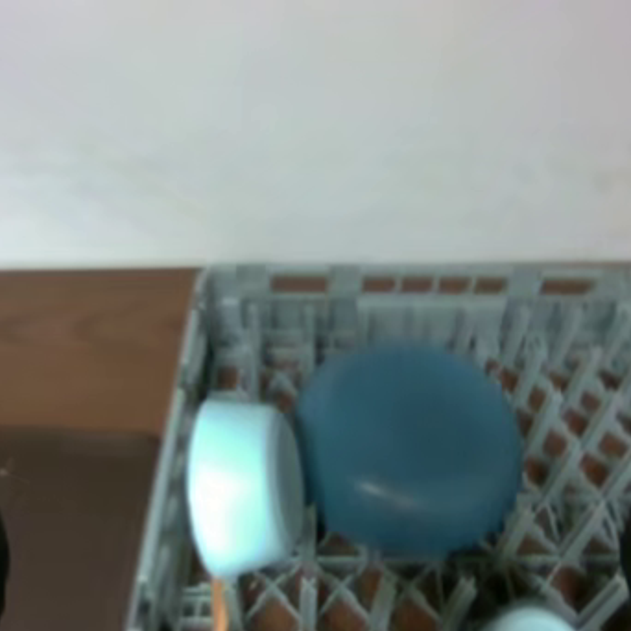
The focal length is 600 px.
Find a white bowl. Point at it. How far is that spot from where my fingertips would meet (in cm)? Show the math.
Where the fingertips would meet: pixel (317, 549), depth ≈ 9.5 cm
White bowl: pixel (244, 480), depth ≈ 35.1 cm
Ahead = object depth − fingertip depth = 35.1 − 9.5 = 25.6 cm
Right of the fingertips ≈ -4.3 cm
Down from the fingertips ≈ 5.4 cm
Total distance = √(ahead² + right² + down²) = √(25.6² + (-4.3)² + 5.4²) = 26.5 cm
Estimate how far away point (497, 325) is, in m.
0.651
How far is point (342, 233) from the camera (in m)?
0.737
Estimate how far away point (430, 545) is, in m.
0.433
